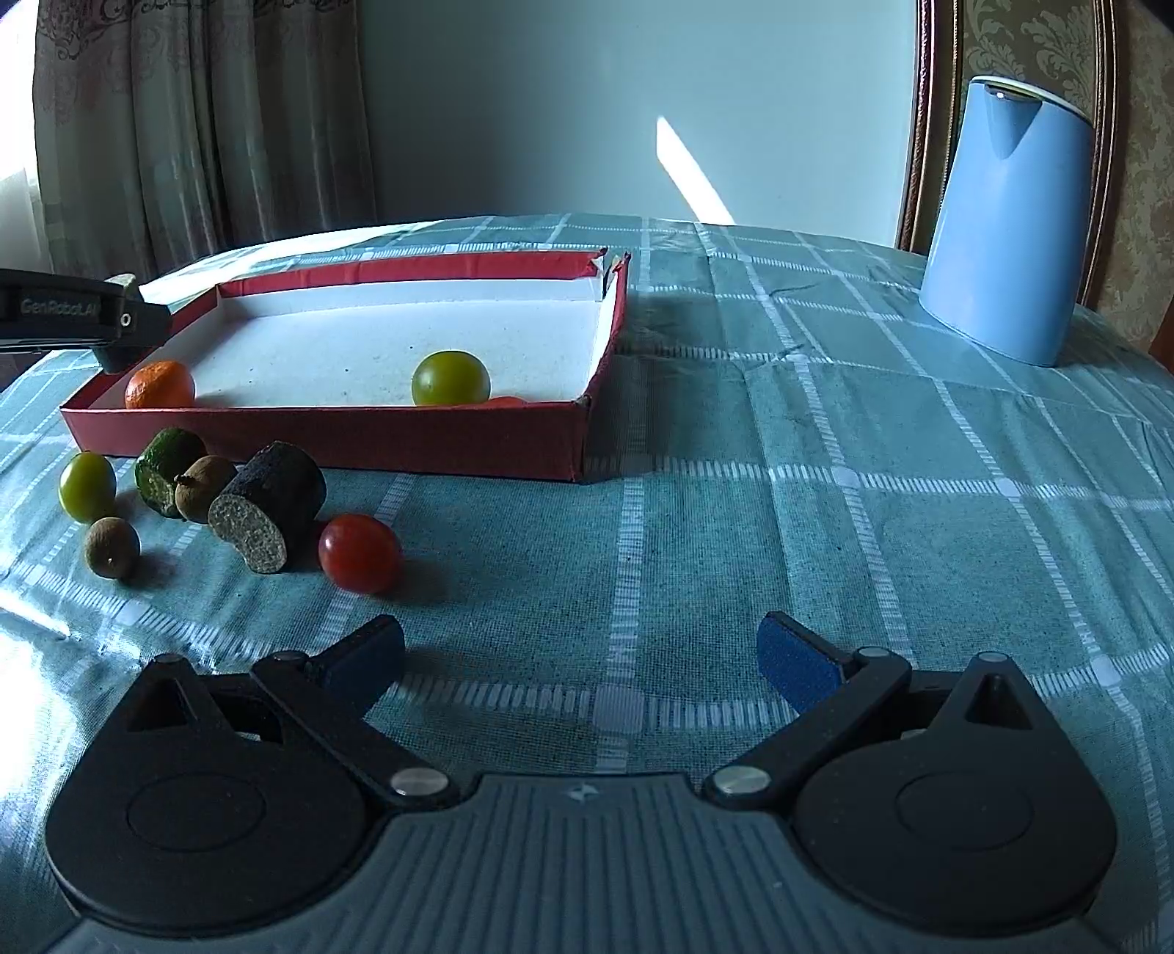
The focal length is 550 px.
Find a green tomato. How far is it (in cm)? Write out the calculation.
Pixel: (446, 376)
Edge pixels: (412, 378), (489, 378)
Span in pixels = 489 - 412 = 77 px
Actual span ≈ 3.3 cm
Depth = focal length × actual span / span in pixels = 550 × 3.3 / 77 = 23.6 cm
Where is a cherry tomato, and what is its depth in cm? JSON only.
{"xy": [360, 555], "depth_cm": 15.8}
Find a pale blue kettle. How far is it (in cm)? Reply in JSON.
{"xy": [1004, 263], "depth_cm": 30.4}
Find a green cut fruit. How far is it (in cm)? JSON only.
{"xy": [177, 448], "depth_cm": 19.3}
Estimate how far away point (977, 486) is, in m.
0.203
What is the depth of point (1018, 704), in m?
0.061
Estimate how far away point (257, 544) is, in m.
0.165
